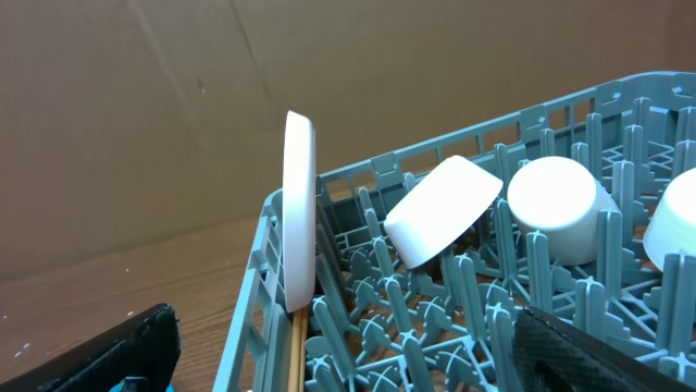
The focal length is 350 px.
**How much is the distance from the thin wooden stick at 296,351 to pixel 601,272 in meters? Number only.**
0.246

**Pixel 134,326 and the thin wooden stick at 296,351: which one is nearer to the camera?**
pixel 134,326

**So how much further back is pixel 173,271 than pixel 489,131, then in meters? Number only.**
0.138

